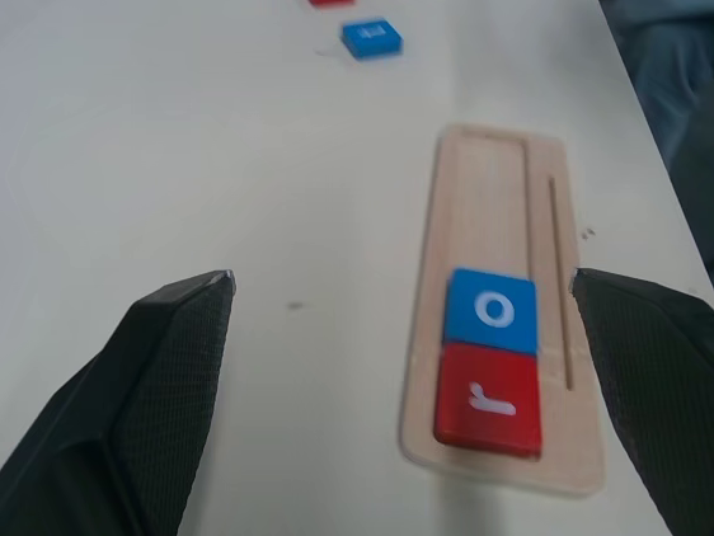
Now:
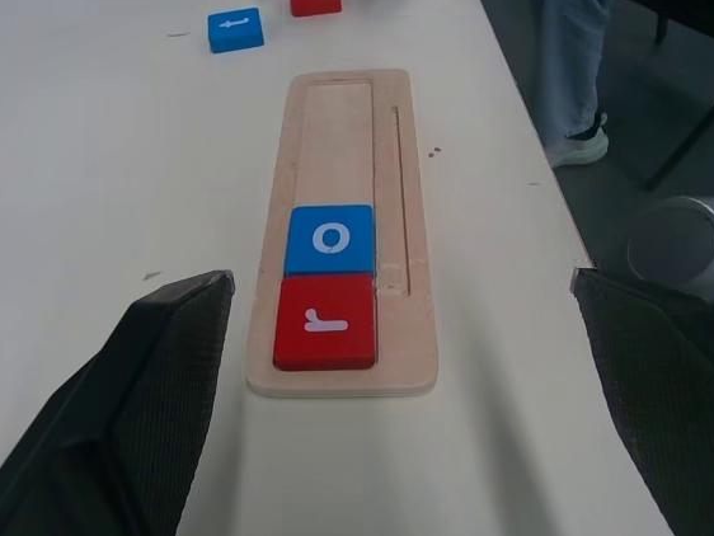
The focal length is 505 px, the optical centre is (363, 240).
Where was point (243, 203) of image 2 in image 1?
[393, 248]
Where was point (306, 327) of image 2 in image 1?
[472, 402]
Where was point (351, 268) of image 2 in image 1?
[515, 347]
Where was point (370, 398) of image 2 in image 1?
[526, 492]
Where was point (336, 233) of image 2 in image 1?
[499, 305]
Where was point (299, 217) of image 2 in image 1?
[460, 280]
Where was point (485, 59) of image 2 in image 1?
[638, 144]
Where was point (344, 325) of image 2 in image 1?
[511, 409]
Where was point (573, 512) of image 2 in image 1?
out of view
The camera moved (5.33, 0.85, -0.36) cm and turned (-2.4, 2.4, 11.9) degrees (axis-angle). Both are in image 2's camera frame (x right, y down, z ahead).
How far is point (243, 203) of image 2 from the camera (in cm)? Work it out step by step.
Match in image 1: (393, 248)
Lens distortion: small
Without the rotation = (393, 248) rotated by (2.4, -2.4, -11.9) degrees = (371, 223)
Disparity in x = 371 - 243 = 128 px
Pixels from centre = 371 - 363 = 8 px
Depth = (focal length * move right - pixels from centre * move ahead) / disparity = (505 * 5.33 - 8 * (-0.36)) / 128 = (2691.65 - (-2.88)) / 128 = 2694.53 / 128 = 21.1 cm
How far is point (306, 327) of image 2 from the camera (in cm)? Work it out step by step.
Match in image 1: (472, 402)
Lens distortion: small
Without the rotation = (472, 402) rotated by (2.4, -2.4, -11.9) degrees = (477, 355)
Disparity in x = 477 - 306 = 171 px
Pixels from centre = 477 - 363 = 114 px
Depth = (focal length * move right - pixels from centre * move ahead) / disparity = (505 * 5.33 - 114 * (-0.36)) / 171 = (2691.65 - (-41.04)) / 171 = 2732.69 / 171 = 16.0 cm
